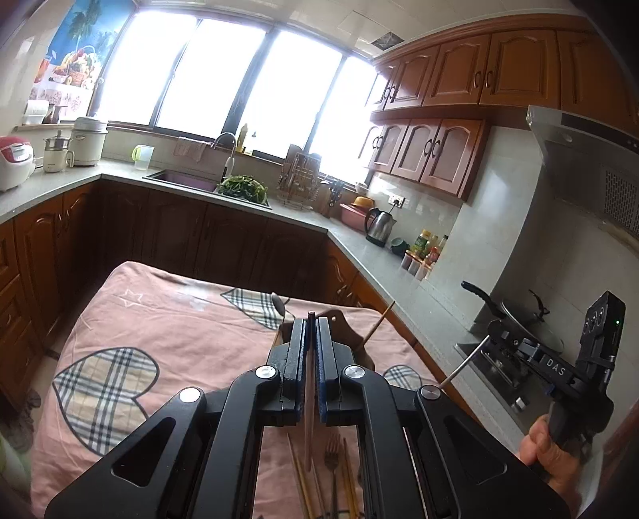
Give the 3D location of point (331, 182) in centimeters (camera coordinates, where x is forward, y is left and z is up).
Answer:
(174.5, -17.7, 58.3)

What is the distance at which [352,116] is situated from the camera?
1.889m

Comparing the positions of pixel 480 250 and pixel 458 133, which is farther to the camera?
pixel 458 133

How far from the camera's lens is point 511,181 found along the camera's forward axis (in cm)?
69.9

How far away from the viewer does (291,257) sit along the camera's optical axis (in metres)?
1.483

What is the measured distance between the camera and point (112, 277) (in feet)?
1.488

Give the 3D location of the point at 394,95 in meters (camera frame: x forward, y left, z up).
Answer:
(1.289, -0.579, 1.107)

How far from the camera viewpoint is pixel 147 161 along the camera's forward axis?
51.17 inches

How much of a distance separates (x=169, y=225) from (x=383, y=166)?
4.504ft

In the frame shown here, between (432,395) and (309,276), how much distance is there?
1490 mm

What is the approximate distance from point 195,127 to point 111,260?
3.952 ft

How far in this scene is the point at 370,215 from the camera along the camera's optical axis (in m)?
1.607

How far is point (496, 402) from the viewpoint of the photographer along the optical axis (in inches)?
16.61

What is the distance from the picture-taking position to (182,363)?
355mm

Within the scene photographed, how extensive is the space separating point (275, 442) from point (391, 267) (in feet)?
3.449

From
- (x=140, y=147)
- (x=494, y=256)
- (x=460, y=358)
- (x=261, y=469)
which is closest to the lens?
(x=261, y=469)

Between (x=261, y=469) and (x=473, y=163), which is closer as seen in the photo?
(x=261, y=469)

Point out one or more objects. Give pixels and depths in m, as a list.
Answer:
- pink cloth [168,319]: 0.429 m
